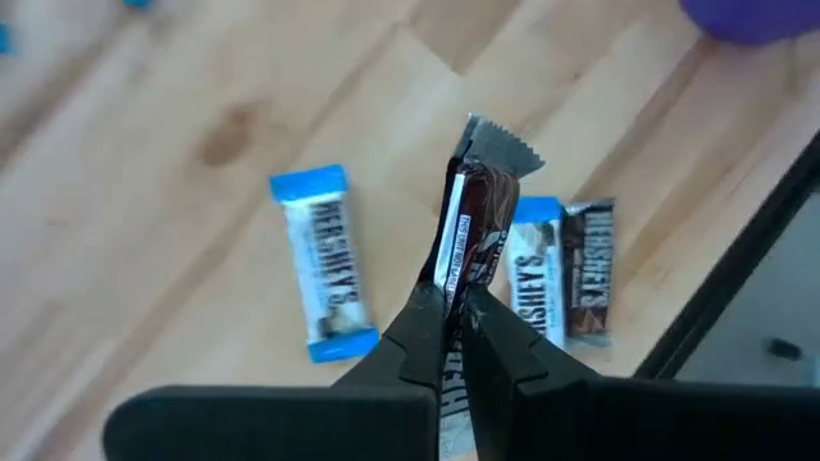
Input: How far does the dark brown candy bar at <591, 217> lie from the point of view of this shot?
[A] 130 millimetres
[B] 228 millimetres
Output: [B]
